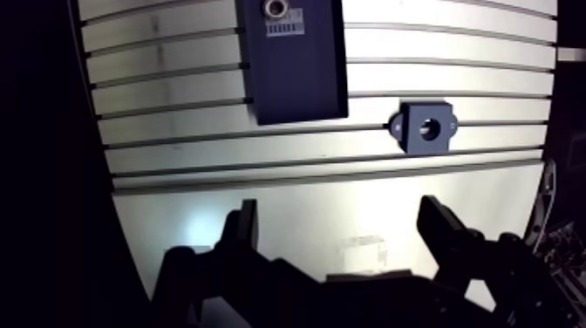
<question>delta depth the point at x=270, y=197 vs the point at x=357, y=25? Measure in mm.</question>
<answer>around 83mm</answer>
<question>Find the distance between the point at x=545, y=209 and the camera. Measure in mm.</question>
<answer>around 532mm</answer>
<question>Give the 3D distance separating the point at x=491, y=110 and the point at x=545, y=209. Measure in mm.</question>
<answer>around 277mm</answer>
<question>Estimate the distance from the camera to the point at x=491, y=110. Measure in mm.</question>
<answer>around 474mm</answer>
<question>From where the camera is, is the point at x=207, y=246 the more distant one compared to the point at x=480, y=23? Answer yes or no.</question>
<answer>yes</answer>
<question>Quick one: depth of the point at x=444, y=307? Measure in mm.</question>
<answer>around 78mm</answer>
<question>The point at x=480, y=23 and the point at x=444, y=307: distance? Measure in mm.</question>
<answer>around 504mm</answer>
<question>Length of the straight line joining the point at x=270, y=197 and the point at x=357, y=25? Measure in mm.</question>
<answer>around 284mm</answer>
